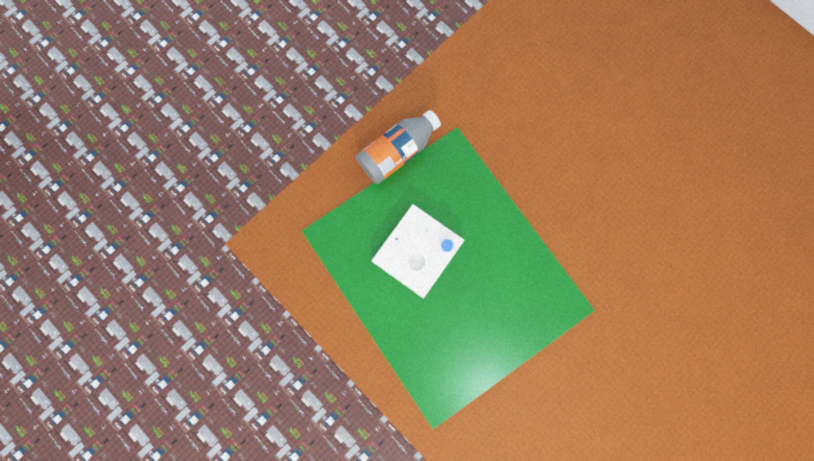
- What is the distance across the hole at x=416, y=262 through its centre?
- 2.6 centimeters.
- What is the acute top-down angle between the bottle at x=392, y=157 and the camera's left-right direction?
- 39°.
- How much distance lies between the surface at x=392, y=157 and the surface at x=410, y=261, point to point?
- 16.2 centimeters.
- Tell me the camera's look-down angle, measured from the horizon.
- 80°.
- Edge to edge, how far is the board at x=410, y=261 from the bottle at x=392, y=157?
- 5.9 centimeters.
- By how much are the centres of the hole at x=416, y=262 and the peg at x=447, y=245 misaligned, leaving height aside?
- 5.2 centimeters.
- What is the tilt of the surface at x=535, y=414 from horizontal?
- 0°.
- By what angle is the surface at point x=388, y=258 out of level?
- 0°.
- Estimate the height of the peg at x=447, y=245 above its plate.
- 1.5 centimeters.
